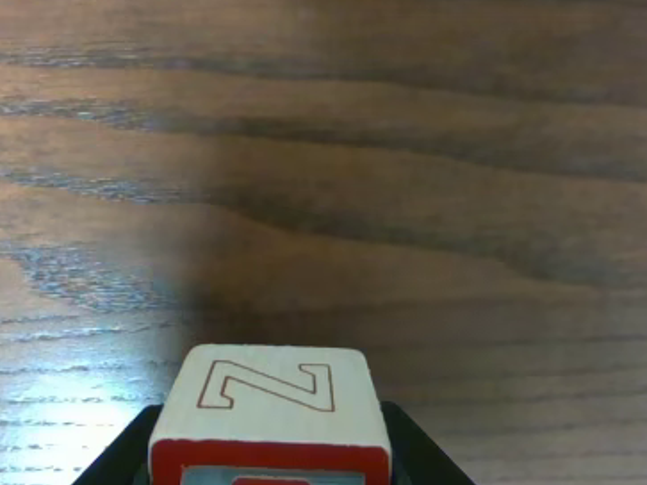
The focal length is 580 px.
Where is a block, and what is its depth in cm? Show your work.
Location: (270, 444)
Endpoints: (150, 452), (389, 452)
Size in the image = 389 - 150 = 239 px
Real size ≈ 3.0 cm
Distance = focal length * real size / size in the image = 580 * 3.0 / 239 = 7.3 cm
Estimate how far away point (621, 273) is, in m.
0.110
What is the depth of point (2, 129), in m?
0.112
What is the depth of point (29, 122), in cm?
11.2
